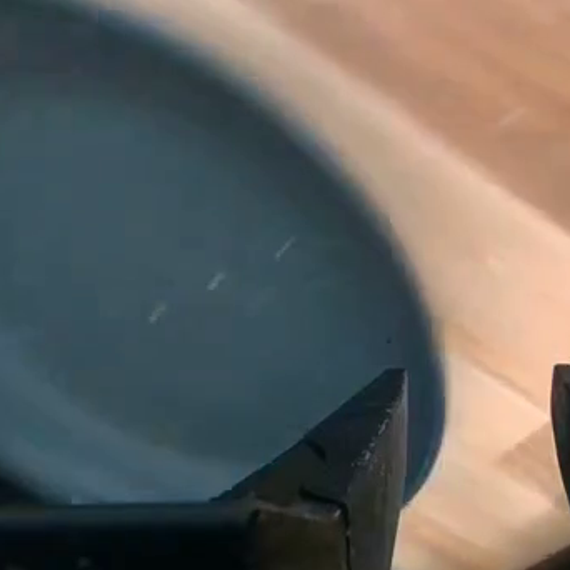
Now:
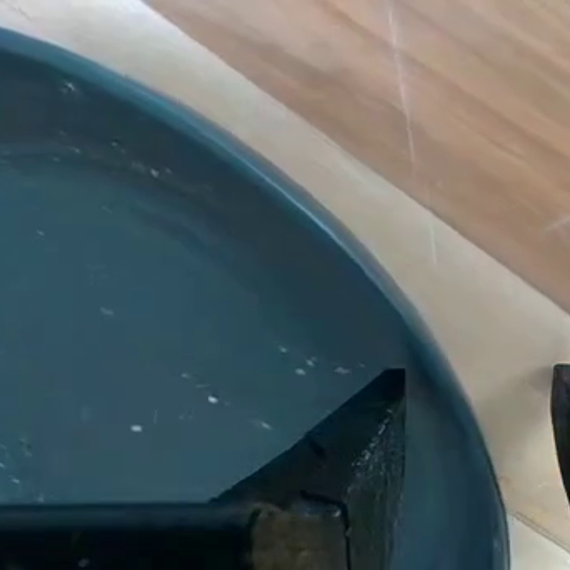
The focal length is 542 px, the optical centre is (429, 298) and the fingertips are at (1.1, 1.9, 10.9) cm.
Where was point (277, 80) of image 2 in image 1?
[285, 11]
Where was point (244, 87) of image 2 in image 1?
[258, 17]
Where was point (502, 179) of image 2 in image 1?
[459, 85]
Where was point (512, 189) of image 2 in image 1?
[467, 93]
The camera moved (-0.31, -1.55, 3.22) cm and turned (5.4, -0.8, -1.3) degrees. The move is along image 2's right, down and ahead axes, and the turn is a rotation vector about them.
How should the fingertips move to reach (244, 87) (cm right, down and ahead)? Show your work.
Same point in image 1: (258, 17)
Lens distortion: small
Without the rotation = (258, 17) rotated by (-5.4, 0.8, 1.3) degrees = (279, 76)
Disparity in x = 279 - 244 = 35 px
Pixels from centre = 279 - 429 = -150 px
Depth = (focal length * move right - pixels from centre * move ahead) / disparity = (542 * (-0.31) - (-150) * 3.22) / 35 = (-168.02 - (-483)) / 35 = 314.98 / 35 = 9.0 cm
Right of the camera = (x - centre x) * depth / focal length = (244 - 429) * 9.0 / 542 = -3.1 cm
Down from the camera = (y - centre y) * depth / focal length = (87 - 298) * 9.0 / 542 = -3.5 cm
Offset = (right, down, depth) - fingertips = (-3.1, -3.5, 9.0) - (1.1, 1.9, 10.9) = (-4.2, -5.4, -1.9) cm
Between the fingers? no
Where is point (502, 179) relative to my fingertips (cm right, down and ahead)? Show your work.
Same point in image 1: (459, 85)
Lens distortion: small
Without the rotation = (459, 85) rotated by (-5.4, 0.8, 1.3) degrees = (470, 143)
Disparity in y = 143 - 179 = -36 px
Pixels from centre = 143 - 298 = -155 px
Depth = (focal length * move down - pixels from centre * move ahead) / disparity = (542 * (-1.55) - (-155) * 3.22) / (-36) = (-840.1 - (-499.1)) / (-36) = -341 / (-36) = 9.5 cm
Right of the camera = (x - centre x) * depth / focal length = (502 - 429) * 9.5 / 542 = 1.3 cm
Down from the camera = (y - centre y) * depth / focal length = (179 - 298) * 9.5 / 542 = -2.1 cm
Offset = (right, down, depth) - fingertips = (1.3, -2.1, 9.5) - (1.1, 1.9, 10.9) = (0.2, -4.0, -1.4) cm
Between the fingers? no
